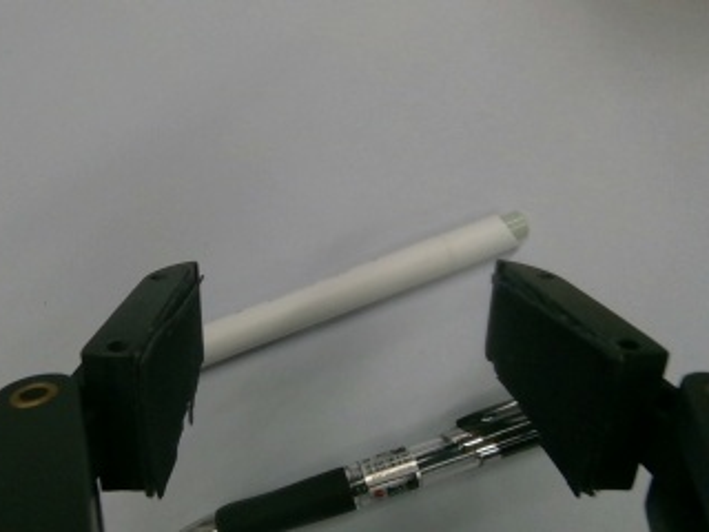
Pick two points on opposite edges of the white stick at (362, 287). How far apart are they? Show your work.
True size ≈ 1.3 cm
Endpoints: (355, 268), (369, 305)
Size in the image = √((369 − 355)² + (305 − 268)²) = 40 px
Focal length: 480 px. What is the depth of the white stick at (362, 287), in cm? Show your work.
Distance from the camera = focal length × true size ÷ size in the image = 480 × 1.3 ÷ 40 = 15.6 cm
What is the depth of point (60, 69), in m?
0.207
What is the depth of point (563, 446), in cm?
7.9
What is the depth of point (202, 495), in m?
0.146
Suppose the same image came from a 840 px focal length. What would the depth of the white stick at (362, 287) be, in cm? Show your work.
Distance from the camera = focal length × true size ÷ size in the image = 840 × 1.3 ÷ 40 = 27.3 cm
